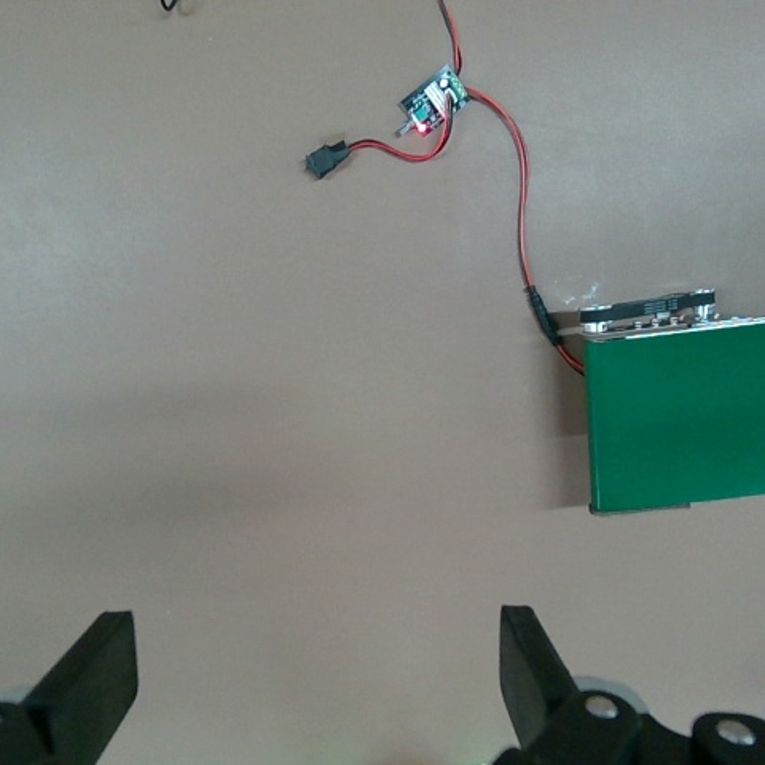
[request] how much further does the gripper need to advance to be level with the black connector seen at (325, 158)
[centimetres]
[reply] 38.3 centimetres
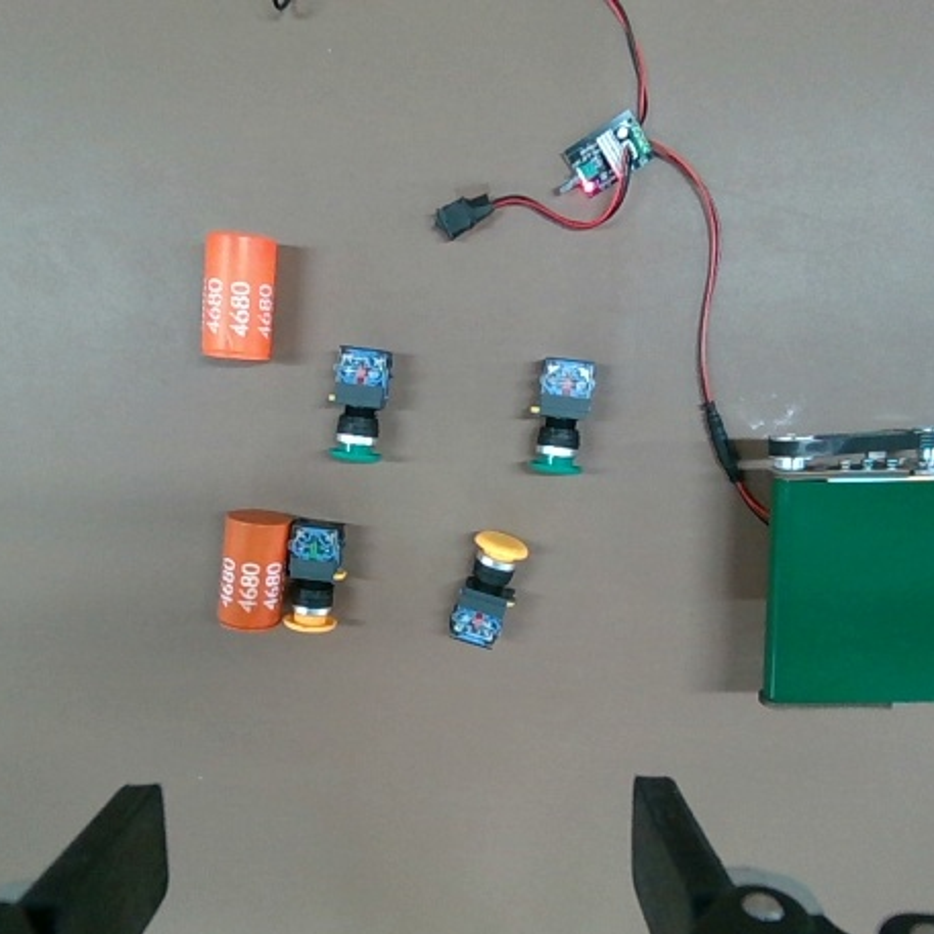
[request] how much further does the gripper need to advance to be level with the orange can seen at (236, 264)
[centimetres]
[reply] 36.5 centimetres
